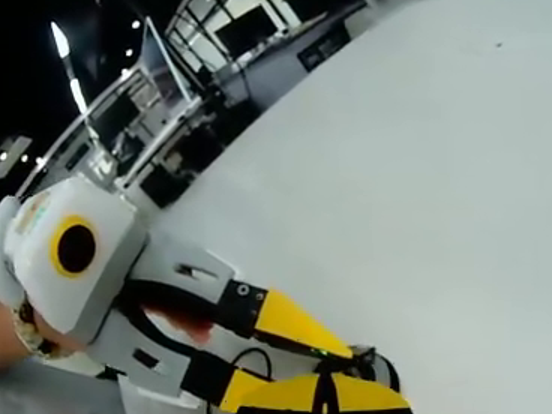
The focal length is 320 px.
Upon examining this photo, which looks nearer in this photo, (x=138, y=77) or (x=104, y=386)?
(x=104, y=386)

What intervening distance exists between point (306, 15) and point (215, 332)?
357.4 cm

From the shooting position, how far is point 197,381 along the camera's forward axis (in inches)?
4.99

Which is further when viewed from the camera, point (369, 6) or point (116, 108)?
point (116, 108)

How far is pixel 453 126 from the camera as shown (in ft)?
0.79

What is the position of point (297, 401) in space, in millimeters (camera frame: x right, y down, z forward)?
(4, 54, 76)

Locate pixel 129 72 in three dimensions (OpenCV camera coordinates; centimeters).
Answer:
(-261.0, -230.9, 475.9)

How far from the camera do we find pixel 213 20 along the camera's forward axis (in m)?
4.33

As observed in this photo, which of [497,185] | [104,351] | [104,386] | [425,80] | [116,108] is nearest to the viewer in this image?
[104,351]

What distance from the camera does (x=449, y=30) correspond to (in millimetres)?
434

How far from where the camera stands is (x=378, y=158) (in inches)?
10.89

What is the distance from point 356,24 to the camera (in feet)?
6.26

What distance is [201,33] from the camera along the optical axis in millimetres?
4638

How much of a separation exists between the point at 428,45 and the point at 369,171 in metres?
0.33

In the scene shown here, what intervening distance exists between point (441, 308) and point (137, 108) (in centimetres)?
378.6

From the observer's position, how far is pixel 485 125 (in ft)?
0.70

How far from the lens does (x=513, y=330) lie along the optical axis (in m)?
0.10

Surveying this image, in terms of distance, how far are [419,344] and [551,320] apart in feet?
0.22

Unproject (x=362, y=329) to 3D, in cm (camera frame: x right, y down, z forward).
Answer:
(4.7, 6.9, 16.3)

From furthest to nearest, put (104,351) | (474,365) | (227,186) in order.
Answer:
(227,186) → (104,351) → (474,365)

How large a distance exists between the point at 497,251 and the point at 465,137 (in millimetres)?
120

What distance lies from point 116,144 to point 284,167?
361.7 cm

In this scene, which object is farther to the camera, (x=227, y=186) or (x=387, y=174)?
(x=227, y=186)
